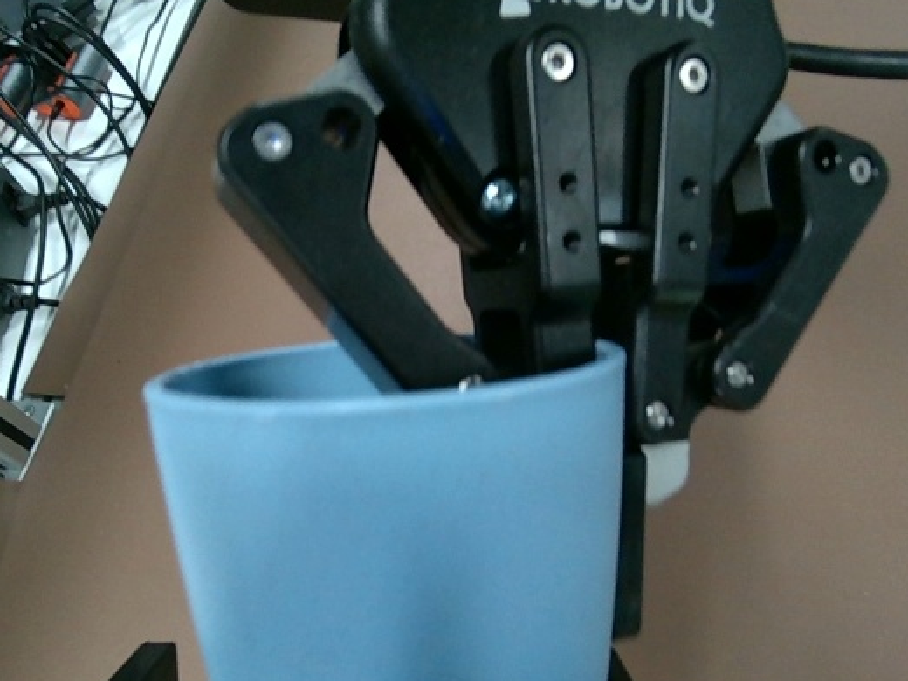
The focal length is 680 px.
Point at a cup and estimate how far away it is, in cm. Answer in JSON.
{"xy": [395, 556], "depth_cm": 9.4}
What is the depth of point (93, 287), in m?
0.606
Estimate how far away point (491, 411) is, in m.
0.091
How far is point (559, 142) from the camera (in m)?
0.114
